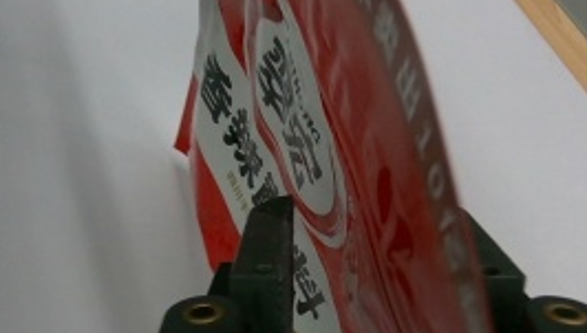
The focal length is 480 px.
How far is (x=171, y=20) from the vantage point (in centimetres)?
36.2

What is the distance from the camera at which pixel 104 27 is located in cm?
34.6

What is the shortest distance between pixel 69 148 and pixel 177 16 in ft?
0.445

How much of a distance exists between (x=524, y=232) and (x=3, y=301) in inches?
12.33

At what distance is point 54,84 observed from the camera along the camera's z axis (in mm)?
311

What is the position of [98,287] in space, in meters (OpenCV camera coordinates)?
(-0.100, 0.063, 0.246)

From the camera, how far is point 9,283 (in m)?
0.239

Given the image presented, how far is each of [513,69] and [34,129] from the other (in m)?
0.369

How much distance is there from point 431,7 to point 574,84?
0.474 feet

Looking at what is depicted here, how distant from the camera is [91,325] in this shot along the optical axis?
235 millimetres

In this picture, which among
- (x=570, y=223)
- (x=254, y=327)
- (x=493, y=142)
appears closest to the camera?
(x=254, y=327)

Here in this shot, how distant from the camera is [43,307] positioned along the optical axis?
23.6 centimetres

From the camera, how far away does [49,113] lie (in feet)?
0.979

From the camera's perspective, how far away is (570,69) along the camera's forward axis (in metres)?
0.463

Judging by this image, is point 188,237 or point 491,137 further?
point 491,137

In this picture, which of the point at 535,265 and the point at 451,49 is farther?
the point at 451,49

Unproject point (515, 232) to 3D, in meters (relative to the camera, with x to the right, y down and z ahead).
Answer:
(0.152, 0.045, 0.319)

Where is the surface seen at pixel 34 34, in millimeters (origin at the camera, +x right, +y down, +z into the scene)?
(-171, -87, 330)

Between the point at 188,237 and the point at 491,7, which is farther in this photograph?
the point at 491,7

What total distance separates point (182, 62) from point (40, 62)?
88 millimetres

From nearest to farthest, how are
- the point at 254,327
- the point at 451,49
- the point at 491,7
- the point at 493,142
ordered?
the point at 254,327 → the point at 493,142 → the point at 451,49 → the point at 491,7

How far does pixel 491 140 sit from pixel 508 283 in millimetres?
315

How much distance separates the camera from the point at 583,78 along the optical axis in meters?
0.459
